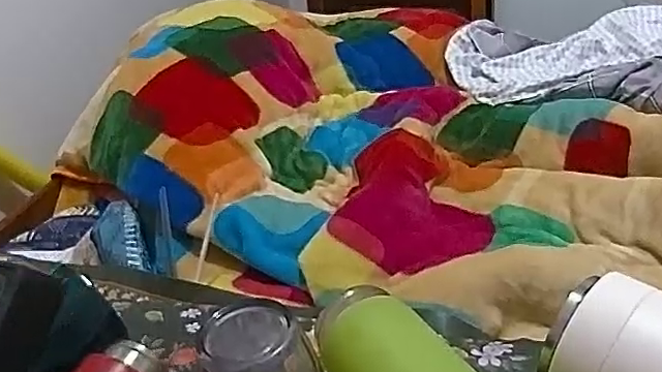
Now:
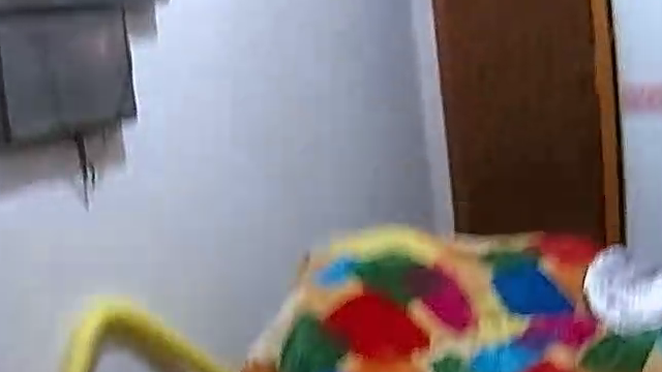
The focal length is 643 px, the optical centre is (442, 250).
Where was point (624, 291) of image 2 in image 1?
[492, 62]
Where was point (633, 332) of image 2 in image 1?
[504, 103]
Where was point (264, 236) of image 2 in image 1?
[97, 33]
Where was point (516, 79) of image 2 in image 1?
out of view
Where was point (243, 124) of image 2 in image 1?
out of view
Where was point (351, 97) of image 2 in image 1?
out of view
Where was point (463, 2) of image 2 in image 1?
out of view
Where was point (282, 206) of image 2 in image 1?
out of view
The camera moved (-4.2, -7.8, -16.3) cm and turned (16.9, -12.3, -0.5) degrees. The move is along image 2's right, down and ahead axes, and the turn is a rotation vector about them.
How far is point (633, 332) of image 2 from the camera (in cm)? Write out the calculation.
Same point in image 1: (504, 103)
Lens distortion: too large to triangulate
Depth ≈ 103.0 cm
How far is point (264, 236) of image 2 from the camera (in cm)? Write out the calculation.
Same point in image 1: (97, 33)
Lens distortion: too large to triangulate
Depth ≈ 209.1 cm
